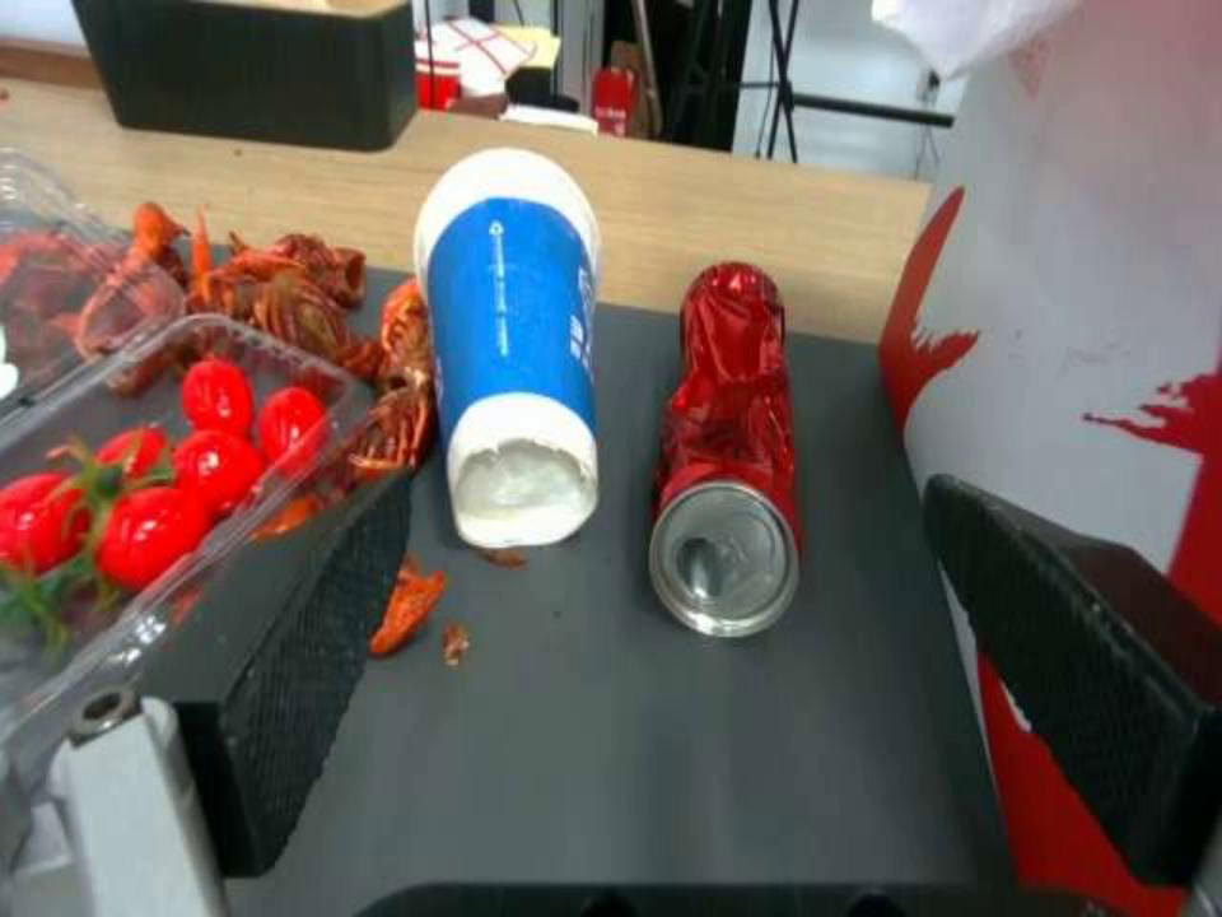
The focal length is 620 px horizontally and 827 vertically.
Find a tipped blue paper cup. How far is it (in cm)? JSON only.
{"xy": [517, 345], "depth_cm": 23.8}
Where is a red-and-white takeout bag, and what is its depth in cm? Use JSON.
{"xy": [1082, 255], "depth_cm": 16.0}
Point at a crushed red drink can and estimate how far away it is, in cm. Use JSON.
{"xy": [728, 447], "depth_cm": 23.2}
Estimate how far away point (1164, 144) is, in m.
0.136
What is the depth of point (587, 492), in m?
0.247
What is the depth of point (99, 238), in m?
0.295
